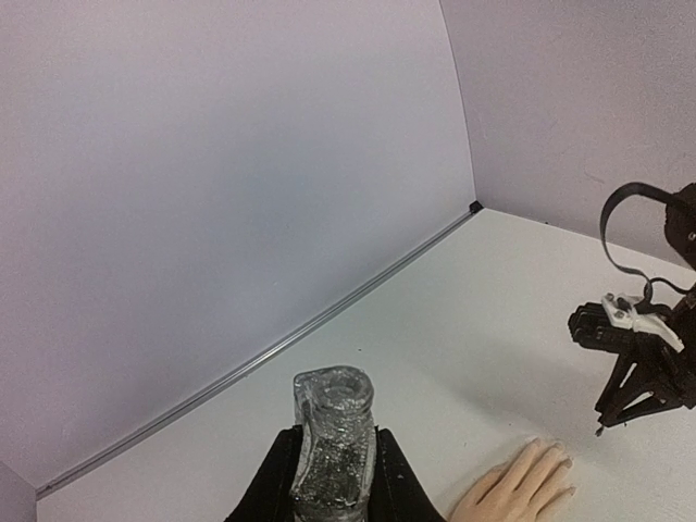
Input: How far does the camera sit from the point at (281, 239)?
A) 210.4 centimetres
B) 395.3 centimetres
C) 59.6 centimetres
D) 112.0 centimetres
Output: C) 59.6 centimetres
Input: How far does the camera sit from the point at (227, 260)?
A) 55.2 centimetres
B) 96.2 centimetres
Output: A) 55.2 centimetres
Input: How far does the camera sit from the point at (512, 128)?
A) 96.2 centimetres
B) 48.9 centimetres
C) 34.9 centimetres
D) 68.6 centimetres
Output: D) 68.6 centimetres
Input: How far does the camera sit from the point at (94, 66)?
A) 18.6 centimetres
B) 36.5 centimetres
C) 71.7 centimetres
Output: B) 36.5 centimetres
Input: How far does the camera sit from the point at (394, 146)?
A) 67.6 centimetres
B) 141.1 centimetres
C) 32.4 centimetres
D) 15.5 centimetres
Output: A) 67.6 centimetres
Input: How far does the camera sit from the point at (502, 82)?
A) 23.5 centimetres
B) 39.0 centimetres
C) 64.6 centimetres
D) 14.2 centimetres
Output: C) 64.6 centimetres
